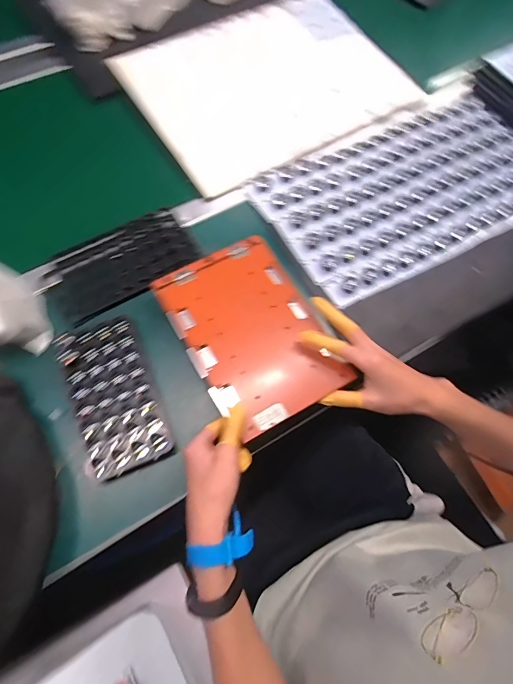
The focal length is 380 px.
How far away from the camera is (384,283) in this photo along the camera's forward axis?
21.84 inches

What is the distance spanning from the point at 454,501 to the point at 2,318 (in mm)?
1008

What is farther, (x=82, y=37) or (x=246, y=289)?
(x=82, y=37)

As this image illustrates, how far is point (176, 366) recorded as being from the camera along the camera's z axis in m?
0.504

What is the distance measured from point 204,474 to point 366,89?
85.3cm

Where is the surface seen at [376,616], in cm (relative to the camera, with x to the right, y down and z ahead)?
(10.0, 22.8, 31.5)

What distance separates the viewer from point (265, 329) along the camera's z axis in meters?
0.493

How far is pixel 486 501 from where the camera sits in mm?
902

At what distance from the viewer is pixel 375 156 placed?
0.639 m

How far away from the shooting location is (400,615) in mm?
294

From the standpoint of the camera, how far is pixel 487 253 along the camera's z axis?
587mm

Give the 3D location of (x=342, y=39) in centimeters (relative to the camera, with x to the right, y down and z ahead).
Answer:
(17.2, -60.6, 76.0)

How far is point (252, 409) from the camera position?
1.466 feet

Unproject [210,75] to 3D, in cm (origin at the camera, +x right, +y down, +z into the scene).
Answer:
(-10.1, -57.9, 82.2)

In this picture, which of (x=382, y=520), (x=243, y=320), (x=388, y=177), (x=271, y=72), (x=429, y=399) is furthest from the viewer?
(x=271, y=72)

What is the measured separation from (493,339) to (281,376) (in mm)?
817

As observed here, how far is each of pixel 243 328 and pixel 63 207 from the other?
1.542 feet

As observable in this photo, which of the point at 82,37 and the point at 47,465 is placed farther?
the point at 82,37

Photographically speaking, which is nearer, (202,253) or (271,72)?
(202,253)

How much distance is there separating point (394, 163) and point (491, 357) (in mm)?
666

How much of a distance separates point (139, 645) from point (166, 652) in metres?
0.039

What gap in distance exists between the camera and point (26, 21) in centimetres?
74.2

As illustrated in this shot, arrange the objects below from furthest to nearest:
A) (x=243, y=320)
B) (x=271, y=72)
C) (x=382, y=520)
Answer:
(x=271, y=72) → (x=382, y=520) → (x=243, y=320)
